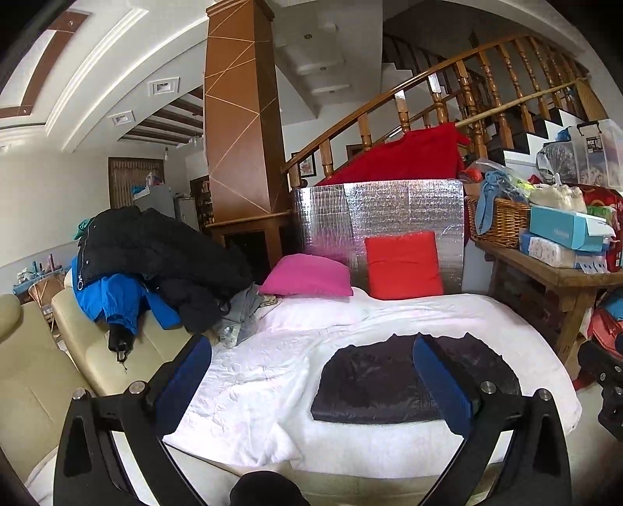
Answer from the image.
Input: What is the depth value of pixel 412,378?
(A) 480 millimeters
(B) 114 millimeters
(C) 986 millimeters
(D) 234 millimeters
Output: A
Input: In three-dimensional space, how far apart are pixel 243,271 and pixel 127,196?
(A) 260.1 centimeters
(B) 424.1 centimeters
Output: B
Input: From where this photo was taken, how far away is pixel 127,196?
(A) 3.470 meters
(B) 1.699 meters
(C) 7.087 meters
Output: A
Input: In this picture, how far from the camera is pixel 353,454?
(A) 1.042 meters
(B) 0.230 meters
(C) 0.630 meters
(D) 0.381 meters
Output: D
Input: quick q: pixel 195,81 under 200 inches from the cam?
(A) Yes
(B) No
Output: A
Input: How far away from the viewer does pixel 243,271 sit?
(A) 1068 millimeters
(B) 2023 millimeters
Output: A
